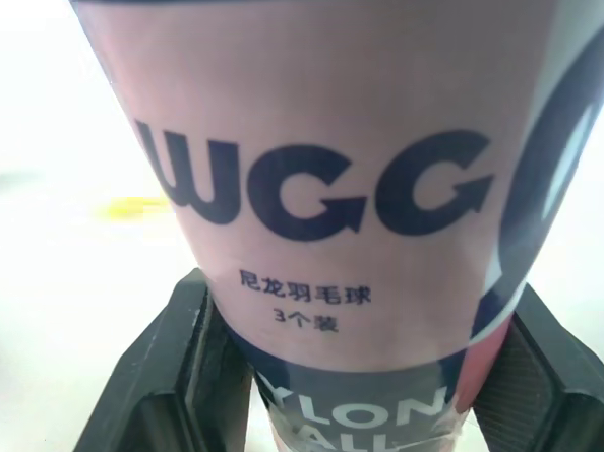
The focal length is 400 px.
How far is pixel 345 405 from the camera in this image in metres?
0.06

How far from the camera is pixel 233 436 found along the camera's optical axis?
0.07m

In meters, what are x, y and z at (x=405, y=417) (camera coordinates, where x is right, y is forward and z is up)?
(0.016, 0.062, -0.030)

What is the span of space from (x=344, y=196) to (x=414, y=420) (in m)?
0.04

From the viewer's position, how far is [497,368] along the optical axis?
6.7 centimetres

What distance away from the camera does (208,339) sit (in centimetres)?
6.3

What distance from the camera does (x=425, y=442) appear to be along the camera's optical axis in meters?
0.07

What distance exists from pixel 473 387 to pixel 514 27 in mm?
55

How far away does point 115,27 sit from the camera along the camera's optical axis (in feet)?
0.15

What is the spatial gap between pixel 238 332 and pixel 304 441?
0.086 ft

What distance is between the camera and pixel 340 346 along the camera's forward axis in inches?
2.20

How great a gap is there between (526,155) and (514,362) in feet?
0.12

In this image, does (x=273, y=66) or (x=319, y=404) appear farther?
(x=319, y=404)

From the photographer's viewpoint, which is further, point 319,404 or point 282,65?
point 319,404

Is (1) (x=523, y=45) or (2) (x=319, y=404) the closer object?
(1) (x=523, y=45)

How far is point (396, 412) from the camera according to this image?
0.06m

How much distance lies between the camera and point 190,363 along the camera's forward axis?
58mm

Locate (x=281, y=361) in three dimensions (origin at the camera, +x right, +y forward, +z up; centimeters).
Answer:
(-0.3, 5.9, -2.0)

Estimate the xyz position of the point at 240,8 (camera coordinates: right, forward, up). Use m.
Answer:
(-0.006, 0.038, 0.021)

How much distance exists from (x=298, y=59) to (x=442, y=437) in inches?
2.68
